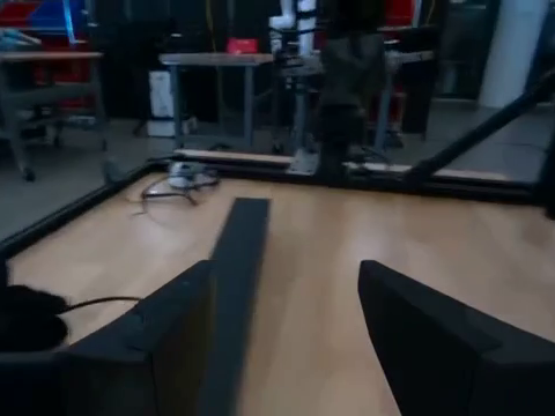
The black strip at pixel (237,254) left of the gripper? yes
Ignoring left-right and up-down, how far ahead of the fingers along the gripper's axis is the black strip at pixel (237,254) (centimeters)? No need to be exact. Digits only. 26
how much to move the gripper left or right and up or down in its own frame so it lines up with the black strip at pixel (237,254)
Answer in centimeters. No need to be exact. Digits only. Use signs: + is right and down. (-3, 12)
